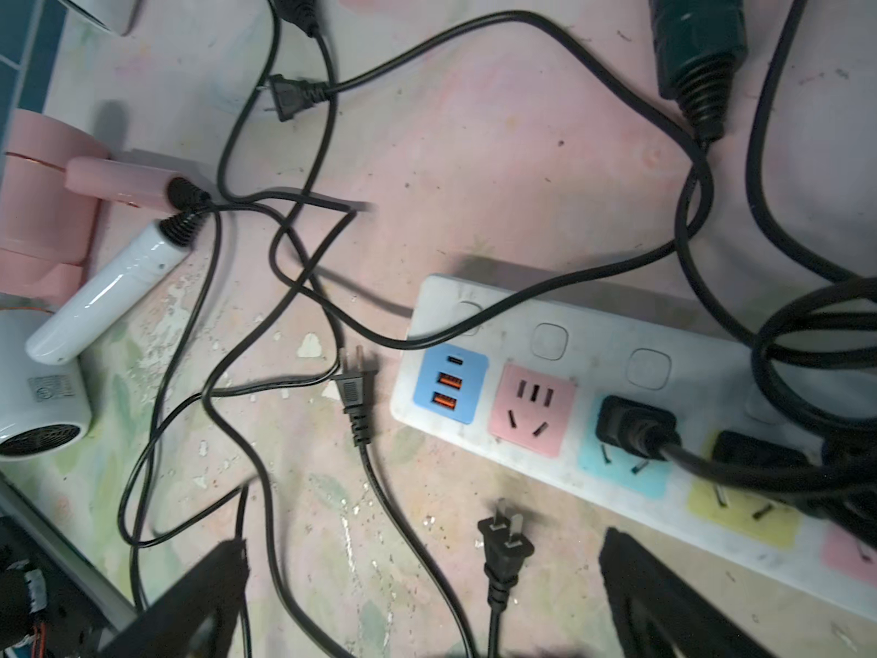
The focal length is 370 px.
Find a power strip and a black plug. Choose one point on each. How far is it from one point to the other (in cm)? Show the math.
Power strip: at (506, 391), depth ≈ 18.0 cm
Black plug: at (506, 544), depth ≈ 18.4 cm
Difference across the image ≈ 7.1 cm
Depth difference = 18.4 - 18.0 = 0.4 cm
Straight-line distance = √(difference across the image² + depth difference²) = √(7.1² + 0.4²) = 7.1 cm
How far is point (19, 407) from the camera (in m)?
0.300
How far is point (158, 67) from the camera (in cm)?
36.2
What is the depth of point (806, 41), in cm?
17.0
